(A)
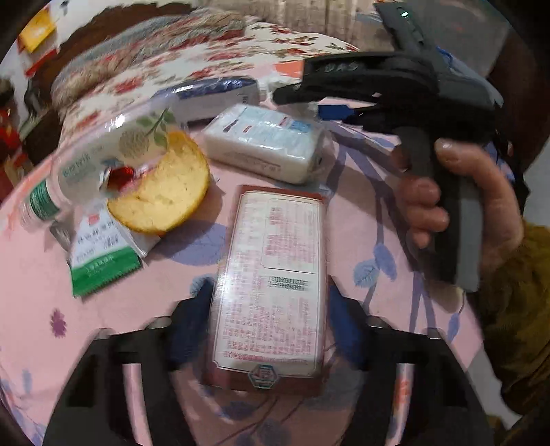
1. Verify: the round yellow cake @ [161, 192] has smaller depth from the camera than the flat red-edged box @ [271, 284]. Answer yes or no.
no
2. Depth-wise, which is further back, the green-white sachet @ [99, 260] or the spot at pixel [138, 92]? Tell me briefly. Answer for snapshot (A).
The spot at pixel [138, 92].
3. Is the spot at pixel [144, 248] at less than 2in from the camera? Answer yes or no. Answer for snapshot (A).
no
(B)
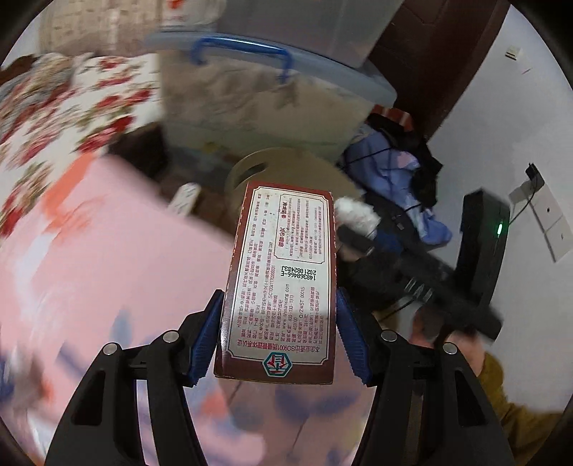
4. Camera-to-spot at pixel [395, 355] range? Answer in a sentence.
The camera is 2.5in from the spot at pixel [395, 355].
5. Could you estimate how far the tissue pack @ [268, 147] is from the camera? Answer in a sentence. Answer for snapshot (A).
I'd say 5.8in.
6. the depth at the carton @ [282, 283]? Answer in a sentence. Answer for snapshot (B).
It's roughly 4.4in from the lens.
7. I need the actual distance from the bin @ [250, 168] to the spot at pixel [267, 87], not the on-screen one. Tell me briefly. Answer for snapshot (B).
Roughly 5.6in.
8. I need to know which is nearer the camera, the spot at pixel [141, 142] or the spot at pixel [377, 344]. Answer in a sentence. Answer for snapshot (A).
The closer one is the spot at pixel [377, 344].
